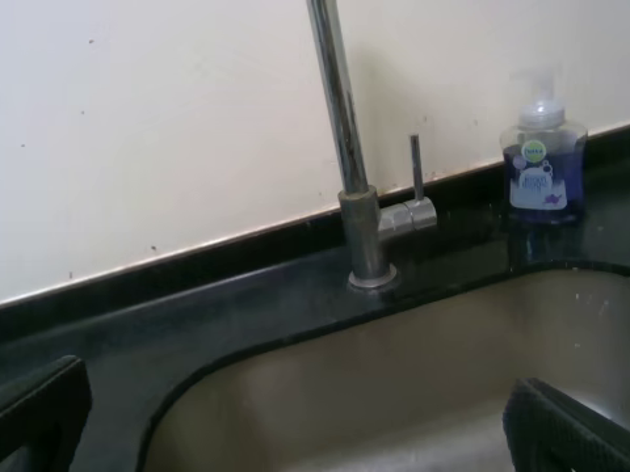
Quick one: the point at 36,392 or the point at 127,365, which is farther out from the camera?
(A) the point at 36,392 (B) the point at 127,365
(B) the point at 127,365
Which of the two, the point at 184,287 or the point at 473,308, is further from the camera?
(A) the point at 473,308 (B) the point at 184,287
(B) the point at 184,287
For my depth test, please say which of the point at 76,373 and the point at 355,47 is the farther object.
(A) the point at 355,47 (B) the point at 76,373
(A) the point at 355,47
